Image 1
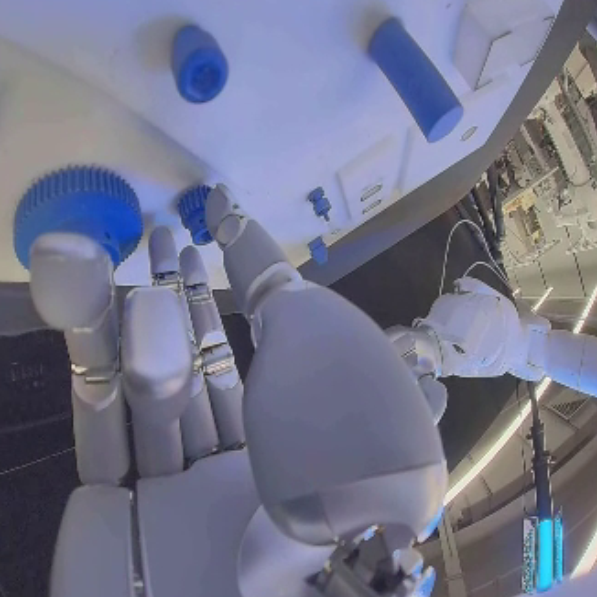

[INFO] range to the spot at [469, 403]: 119.9 cm
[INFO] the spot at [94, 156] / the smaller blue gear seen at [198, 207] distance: 5.6 cm
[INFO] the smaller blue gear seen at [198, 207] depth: 11.6 cm
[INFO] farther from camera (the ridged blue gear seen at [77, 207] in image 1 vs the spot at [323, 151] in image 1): the spot at [323, 151] in image 1
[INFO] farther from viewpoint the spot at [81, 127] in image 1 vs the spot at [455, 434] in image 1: the spot at [455, 434] in image 1
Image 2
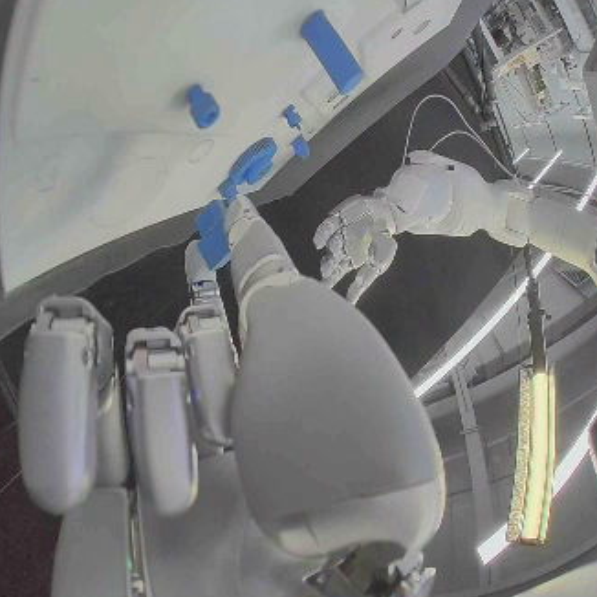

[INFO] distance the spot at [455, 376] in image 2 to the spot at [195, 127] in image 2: 328.4 cm
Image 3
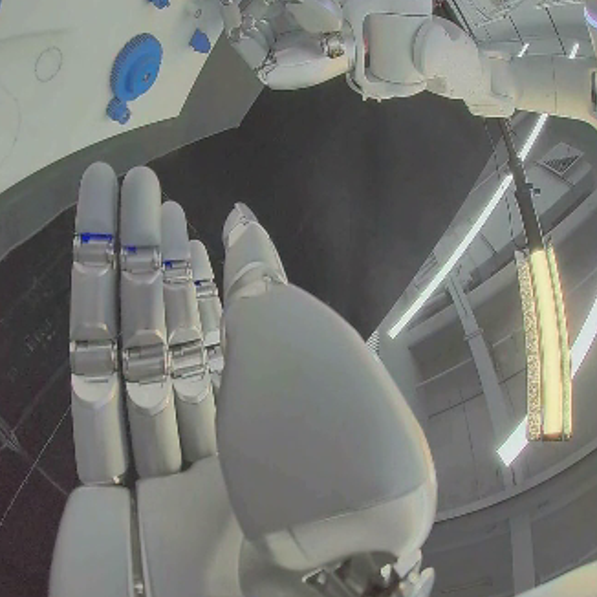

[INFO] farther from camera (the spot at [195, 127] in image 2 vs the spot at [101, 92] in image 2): the spot at [195, 127] in image 2
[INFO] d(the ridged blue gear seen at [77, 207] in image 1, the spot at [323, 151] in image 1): 13.6 cm
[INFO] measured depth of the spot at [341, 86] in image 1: 9.1 cm
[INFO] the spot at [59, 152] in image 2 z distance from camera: 6.7 cm
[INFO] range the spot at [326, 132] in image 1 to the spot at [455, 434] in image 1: 153.1 cm
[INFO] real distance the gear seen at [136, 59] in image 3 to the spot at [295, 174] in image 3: 102.6 cm
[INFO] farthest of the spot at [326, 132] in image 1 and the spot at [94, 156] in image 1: the spot at [326, 132] in image 1
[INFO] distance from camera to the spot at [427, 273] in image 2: 128.7 cm
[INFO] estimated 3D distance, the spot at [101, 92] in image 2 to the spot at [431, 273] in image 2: 147.5 cm
